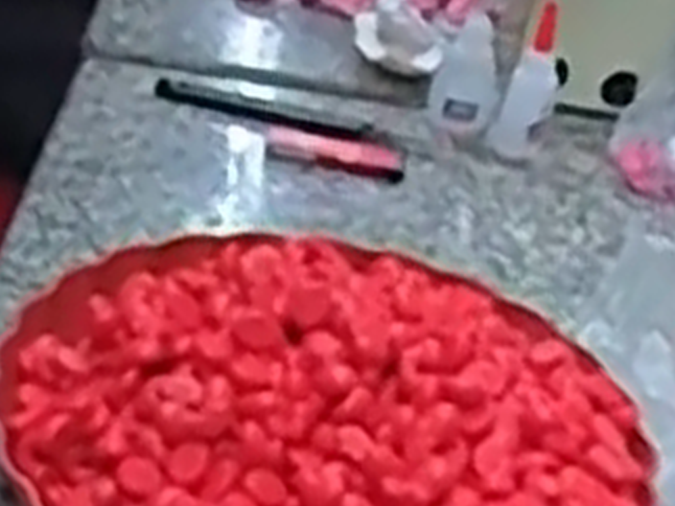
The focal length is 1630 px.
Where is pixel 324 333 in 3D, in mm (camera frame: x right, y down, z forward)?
(-5, 29, 593)

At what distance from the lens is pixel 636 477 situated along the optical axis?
1.967 feet

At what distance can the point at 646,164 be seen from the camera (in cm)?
91.1

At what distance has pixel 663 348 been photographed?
2.249 ft

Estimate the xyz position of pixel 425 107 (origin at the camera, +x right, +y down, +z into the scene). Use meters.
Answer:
(0.049, -0.083, 0.945)

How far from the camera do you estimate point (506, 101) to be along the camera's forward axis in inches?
35.64

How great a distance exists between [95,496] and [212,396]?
2.11 inches

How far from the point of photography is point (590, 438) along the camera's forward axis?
600mm

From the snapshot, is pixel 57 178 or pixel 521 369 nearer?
pixel 521 369

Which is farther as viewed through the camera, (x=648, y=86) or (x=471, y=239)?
(x=648, y=86)

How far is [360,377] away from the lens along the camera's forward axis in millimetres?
583

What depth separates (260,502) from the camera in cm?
53.6

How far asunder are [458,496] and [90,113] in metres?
0.408

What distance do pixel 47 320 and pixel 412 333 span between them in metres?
0.142

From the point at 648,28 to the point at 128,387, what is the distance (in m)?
0.472

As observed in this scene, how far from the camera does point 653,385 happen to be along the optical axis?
68.0 cm

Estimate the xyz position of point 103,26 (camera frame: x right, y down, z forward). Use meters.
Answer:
(-0.140, -0.136, 0.969)

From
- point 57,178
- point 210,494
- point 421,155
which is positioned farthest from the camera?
point 421,155

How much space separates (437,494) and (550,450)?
0.197ft

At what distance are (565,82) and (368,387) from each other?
1.295ft

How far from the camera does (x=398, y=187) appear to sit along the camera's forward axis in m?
0.868

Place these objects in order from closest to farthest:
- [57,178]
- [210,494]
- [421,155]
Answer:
[210,494] → [57,178] → [421,155]

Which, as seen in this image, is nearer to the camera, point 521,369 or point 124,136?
point 521,369
